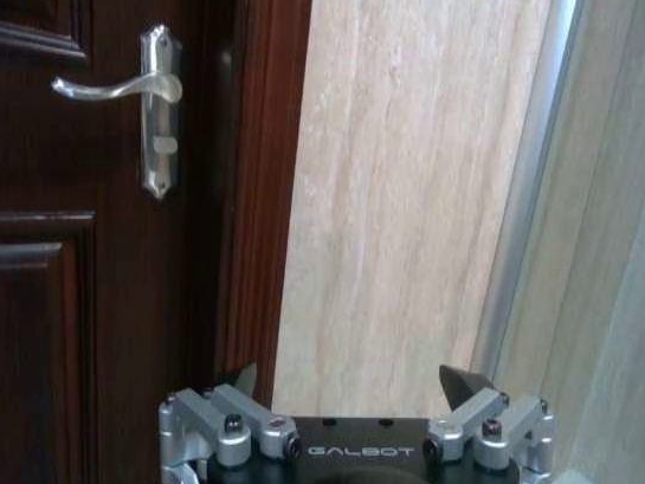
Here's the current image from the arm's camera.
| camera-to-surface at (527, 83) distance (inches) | 27.5 |
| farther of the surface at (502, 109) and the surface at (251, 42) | surface at (502, 109) |
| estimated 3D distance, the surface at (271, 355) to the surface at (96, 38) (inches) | 13.4 |
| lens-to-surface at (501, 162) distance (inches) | 27.8 |
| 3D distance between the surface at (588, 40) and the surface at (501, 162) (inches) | 11.5 |
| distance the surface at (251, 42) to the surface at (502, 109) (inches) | 18.6 |
